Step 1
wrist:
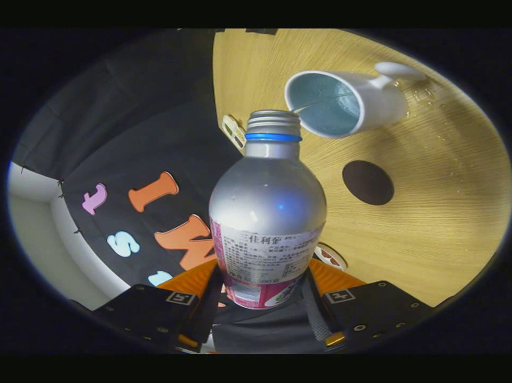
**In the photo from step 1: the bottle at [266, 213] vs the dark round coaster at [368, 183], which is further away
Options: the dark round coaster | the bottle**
the dark round coaster

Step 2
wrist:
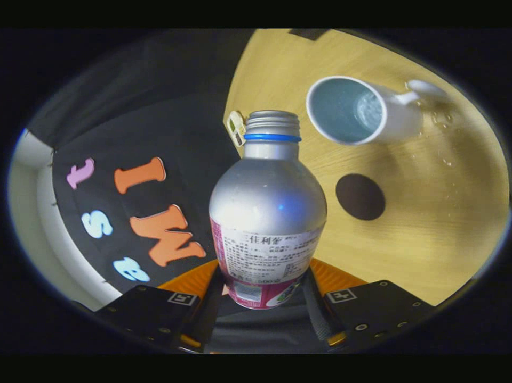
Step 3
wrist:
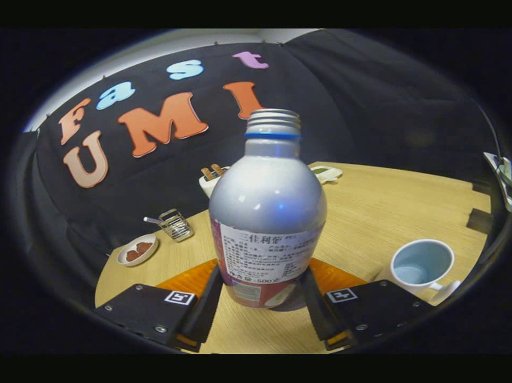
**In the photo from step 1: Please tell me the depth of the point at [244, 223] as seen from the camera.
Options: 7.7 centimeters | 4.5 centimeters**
7.7 centimeters

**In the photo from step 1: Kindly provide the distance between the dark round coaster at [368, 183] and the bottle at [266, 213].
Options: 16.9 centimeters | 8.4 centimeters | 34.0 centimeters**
16.9 centimeters

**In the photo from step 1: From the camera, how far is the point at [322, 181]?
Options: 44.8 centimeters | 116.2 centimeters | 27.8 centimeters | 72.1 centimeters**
27.8 centimeters

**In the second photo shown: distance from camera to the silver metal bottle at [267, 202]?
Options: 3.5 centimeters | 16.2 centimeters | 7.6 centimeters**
7.6 centimeters

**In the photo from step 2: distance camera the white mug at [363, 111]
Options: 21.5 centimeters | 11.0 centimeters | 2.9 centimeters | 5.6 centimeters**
11.0 centimeters

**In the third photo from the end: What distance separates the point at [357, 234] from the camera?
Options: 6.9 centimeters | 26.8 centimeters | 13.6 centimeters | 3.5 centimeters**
26.8 centimeters

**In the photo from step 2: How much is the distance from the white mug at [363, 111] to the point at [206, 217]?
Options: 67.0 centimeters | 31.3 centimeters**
67.0 centimeters

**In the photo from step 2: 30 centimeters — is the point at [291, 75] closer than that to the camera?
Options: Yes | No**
Yes

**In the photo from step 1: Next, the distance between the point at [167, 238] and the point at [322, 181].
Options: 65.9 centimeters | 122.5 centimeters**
65.9 centimeters

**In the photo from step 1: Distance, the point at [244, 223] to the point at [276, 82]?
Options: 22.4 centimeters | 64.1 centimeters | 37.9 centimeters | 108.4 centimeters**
22.4 centimeters

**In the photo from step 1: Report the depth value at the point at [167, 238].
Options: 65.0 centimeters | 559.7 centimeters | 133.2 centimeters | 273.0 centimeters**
65.0 centimeters

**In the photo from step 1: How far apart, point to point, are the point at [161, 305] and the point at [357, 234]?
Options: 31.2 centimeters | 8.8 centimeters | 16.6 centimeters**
31.2 centimeters

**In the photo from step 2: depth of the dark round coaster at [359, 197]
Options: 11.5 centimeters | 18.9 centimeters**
18.9 centimeters

